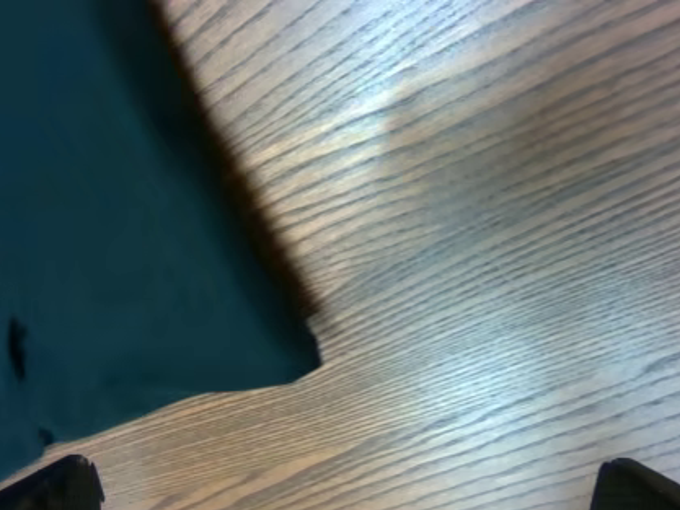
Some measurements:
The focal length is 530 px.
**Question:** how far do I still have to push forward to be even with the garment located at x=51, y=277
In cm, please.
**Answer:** 20.0cm

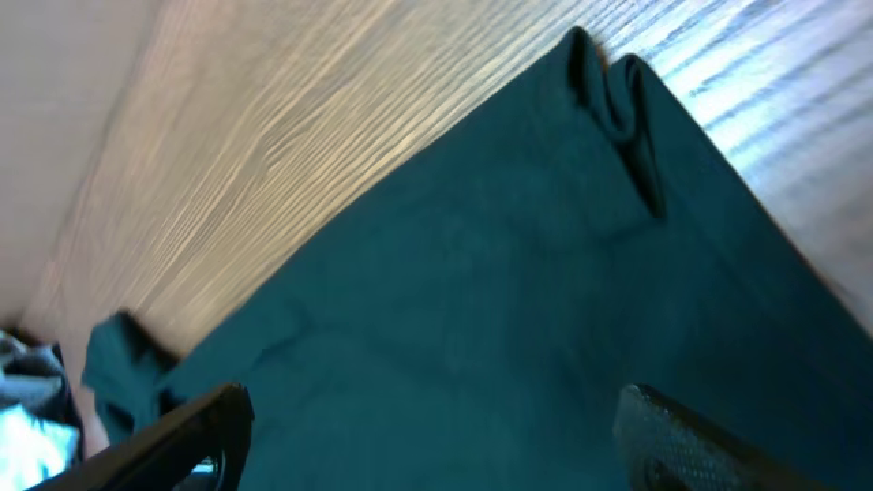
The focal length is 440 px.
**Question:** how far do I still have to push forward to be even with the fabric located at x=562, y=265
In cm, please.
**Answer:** 8.4cm

